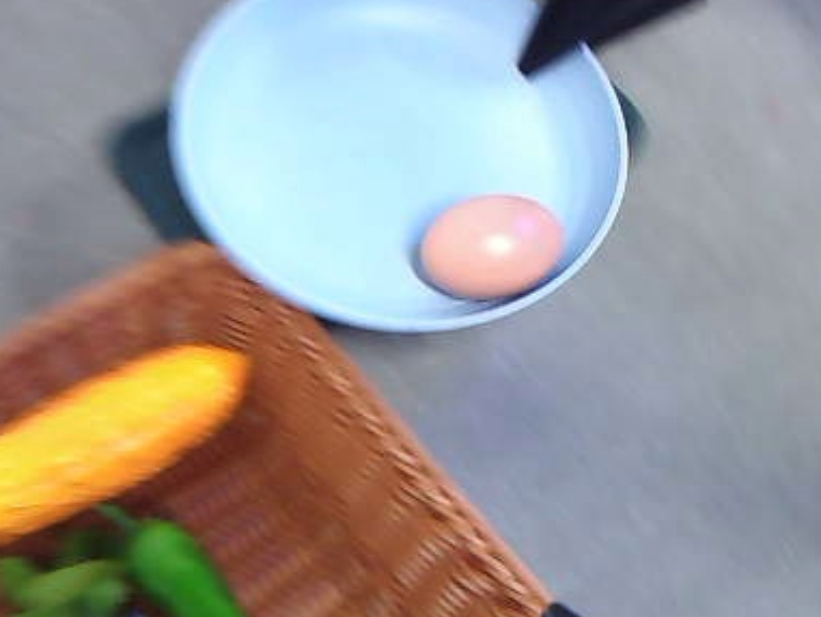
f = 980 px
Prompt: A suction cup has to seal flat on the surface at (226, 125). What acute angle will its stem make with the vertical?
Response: 43 deg.

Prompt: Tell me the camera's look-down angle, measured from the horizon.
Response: 57 deg.

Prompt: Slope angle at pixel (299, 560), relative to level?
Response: 1 deg.

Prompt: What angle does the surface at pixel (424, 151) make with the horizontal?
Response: 5 deg.

